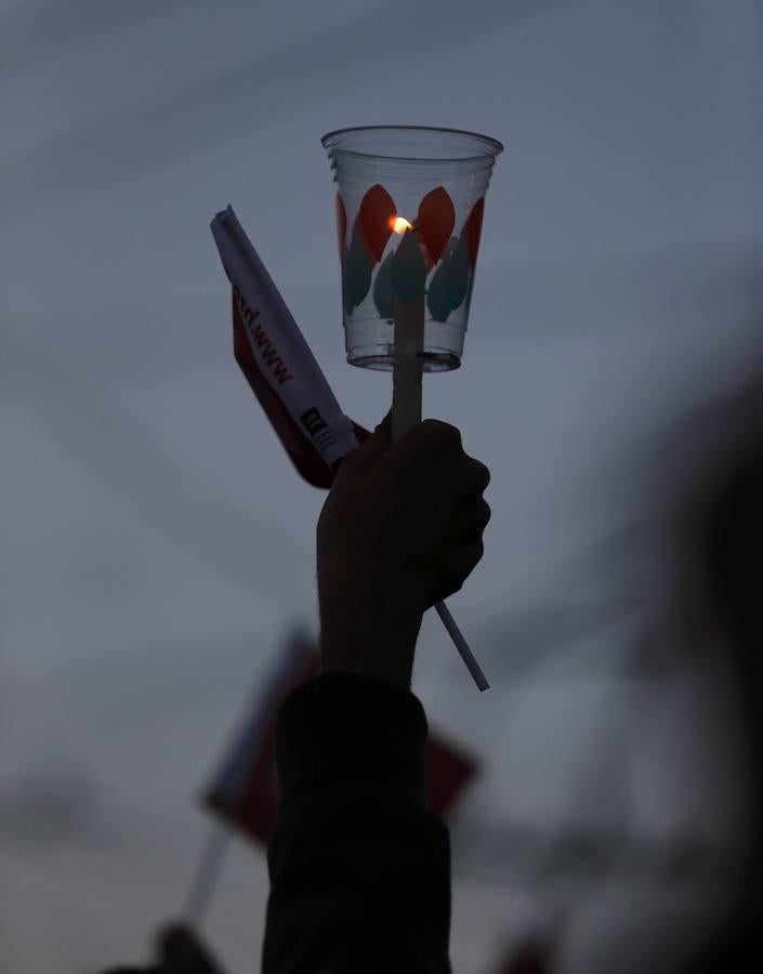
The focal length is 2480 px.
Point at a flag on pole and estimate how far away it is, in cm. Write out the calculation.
Pixel: (259, 764)
Edges: (224, 753), (477, 762)
Apparent span = sqrt((477 - 224)**2 + (762 - 753)**2) = 253 px
True span ~ 22.0 cm
Distance = focal length * true span / apparent span = 2480 * 22.0 / 253 = 215.7 cm
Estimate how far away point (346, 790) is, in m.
0.64
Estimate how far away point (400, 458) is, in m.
0.70
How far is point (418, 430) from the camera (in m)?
0.70
